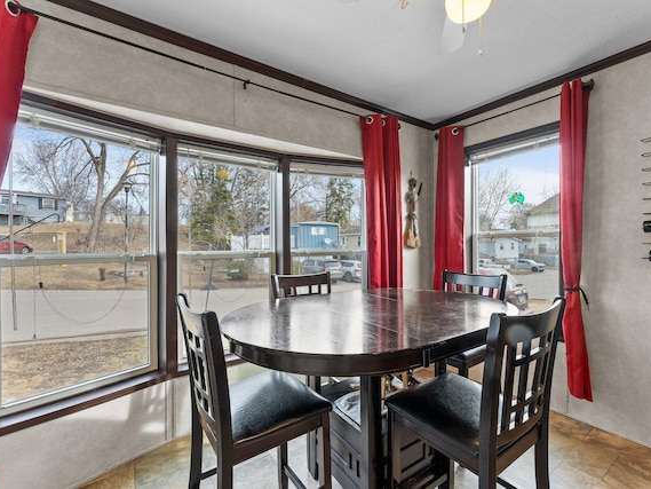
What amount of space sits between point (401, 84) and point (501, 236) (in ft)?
5.38

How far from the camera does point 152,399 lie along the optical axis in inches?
82.2

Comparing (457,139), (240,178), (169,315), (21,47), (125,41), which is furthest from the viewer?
(457,139)

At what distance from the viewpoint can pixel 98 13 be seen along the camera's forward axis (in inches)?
69.8

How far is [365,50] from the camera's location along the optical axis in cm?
216

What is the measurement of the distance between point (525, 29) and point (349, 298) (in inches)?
77.0

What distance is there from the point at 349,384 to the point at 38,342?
1.75 meters

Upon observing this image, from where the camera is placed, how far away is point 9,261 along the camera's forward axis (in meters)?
1.69

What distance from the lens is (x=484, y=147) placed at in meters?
3.00

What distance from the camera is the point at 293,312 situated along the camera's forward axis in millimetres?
1677

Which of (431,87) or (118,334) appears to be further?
(431,87)

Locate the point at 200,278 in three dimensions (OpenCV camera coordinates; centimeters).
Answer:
(-92, 25, 242)

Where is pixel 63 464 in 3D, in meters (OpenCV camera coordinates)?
(-1.37, 1.15, 1.75)

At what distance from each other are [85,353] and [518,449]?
227cm

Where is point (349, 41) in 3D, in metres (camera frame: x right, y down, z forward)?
(0.16, -1.29, 2.06)

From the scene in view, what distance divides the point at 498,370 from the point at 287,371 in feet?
2.26

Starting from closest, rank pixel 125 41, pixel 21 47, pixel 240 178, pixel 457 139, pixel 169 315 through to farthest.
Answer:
pixel 21 47, pixel 125 41, pixel 169 315, pixel 240 178, pixel 457 139

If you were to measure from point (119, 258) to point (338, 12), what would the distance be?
1.96m

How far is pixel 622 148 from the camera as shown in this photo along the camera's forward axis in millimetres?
2133

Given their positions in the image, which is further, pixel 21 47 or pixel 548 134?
pixel 548 134

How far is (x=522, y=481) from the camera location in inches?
68.7

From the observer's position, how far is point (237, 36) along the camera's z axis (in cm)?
202
